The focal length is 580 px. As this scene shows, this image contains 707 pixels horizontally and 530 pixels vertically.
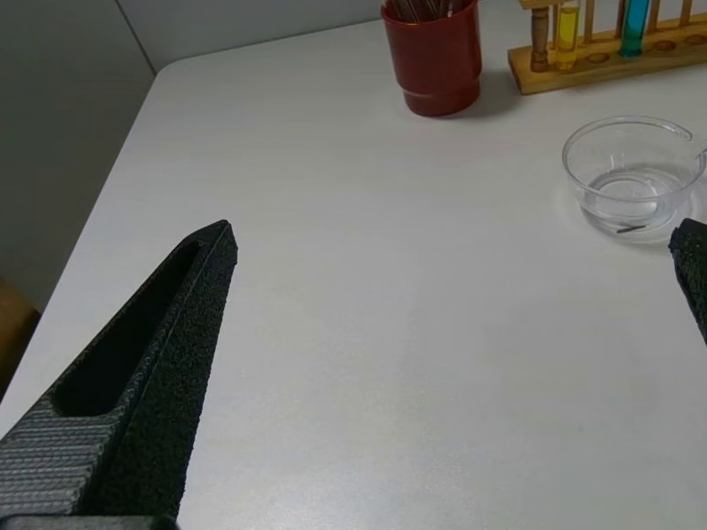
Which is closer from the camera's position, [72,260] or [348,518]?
[348,518]

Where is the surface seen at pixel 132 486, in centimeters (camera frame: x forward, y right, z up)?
(8.0, -2.9, -2.9)

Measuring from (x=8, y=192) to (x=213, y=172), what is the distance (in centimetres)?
54.5

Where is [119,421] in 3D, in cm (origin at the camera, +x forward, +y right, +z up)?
(7.8, -3.0, -2.0)

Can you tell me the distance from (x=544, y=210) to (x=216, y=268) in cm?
32.4

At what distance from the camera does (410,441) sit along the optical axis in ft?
0.997

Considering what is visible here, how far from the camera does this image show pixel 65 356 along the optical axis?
41.3 cm

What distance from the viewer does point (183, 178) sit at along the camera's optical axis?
53.0cm

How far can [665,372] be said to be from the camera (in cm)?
29.1

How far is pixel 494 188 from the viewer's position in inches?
16.59

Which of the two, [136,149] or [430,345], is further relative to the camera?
[136,149]

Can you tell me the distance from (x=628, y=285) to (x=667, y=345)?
46 mm

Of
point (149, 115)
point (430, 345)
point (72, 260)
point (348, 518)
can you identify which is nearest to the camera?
point (348, 518)

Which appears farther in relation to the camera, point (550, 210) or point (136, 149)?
point (136, 149)

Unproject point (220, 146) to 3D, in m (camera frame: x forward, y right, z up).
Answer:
(0.550, -0.123, 0.111)

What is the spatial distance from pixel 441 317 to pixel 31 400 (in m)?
0.270

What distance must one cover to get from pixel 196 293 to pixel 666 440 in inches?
10.13

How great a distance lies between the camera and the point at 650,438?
10.64 inches

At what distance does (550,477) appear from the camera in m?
0.272

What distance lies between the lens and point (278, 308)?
39.4 centimetres

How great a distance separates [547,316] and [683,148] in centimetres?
16.2

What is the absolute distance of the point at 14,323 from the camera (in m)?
1.752

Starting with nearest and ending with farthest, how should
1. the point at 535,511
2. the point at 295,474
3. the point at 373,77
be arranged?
the point at 535,511 → the point at 295,474 → the point at 373,77
